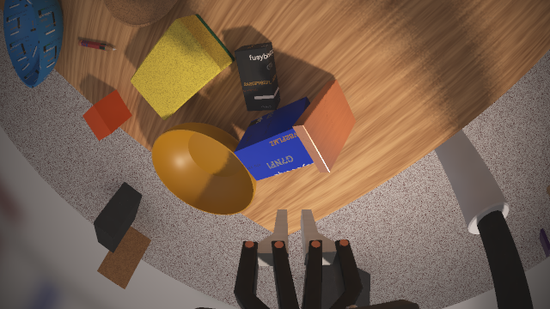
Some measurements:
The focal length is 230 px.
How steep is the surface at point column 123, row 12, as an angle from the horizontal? 27°
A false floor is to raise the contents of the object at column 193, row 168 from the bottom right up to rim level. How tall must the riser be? 5 cm
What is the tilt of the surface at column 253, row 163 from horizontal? 0°
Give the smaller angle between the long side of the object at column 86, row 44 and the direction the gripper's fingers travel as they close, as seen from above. 16°
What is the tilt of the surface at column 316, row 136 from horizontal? 66°
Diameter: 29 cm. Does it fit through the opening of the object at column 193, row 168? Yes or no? No
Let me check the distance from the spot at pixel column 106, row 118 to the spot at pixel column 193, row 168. 15 cm
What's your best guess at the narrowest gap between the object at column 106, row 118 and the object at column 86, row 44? 6 cm
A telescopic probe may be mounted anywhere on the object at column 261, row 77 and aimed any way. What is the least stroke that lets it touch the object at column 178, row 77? 1 cm
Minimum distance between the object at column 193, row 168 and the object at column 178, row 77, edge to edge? 1 cm
